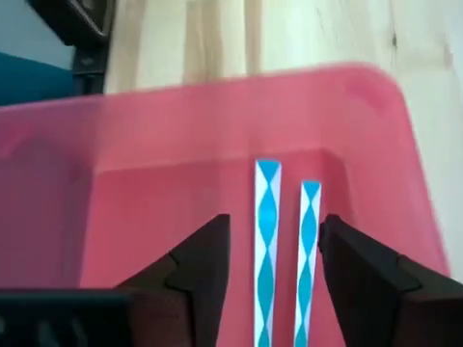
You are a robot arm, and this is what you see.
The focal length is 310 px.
Prompt: Should the hand be moved left or right to match up with the red tray seen at 48,183?
(A) right
(B) left
Response: B

Prompt: How much more forward travel do the fingers need to be level with the red tray seen at 48,183?
(A) 116 millimeters
(B) 30 millimeters
(C) 59 millimeters
(D) 16 millimeters
Response: C

